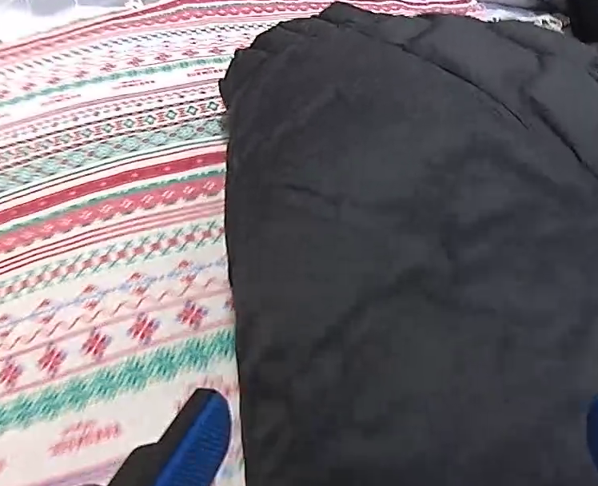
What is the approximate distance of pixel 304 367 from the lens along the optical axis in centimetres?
17.1

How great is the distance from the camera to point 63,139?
316 mm

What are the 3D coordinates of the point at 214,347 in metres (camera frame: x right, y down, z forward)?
(-0.041, 0.048, 0.226)

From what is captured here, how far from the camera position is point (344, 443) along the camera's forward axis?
0.513 feet

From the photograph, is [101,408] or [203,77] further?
[203,77]

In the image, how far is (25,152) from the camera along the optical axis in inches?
11.97

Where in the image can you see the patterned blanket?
[9,256]

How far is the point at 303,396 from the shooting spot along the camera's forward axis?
16.8 cm

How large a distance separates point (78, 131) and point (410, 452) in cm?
30.0

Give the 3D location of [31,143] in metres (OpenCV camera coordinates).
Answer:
(-0.194, -0.071, 0.311)

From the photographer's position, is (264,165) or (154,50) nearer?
(264,165)

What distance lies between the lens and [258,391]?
0.580 feet

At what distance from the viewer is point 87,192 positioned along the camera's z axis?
11.22 inches

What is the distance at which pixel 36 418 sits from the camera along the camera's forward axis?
0.192m

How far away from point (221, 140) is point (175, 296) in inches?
5.04

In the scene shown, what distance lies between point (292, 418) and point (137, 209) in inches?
6.54

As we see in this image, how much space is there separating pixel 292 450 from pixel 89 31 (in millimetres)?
441

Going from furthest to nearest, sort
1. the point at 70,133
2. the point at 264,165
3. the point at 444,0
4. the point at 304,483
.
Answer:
the point at 444,0
the point at 70,133
the point at 264,165
the point at 304,483
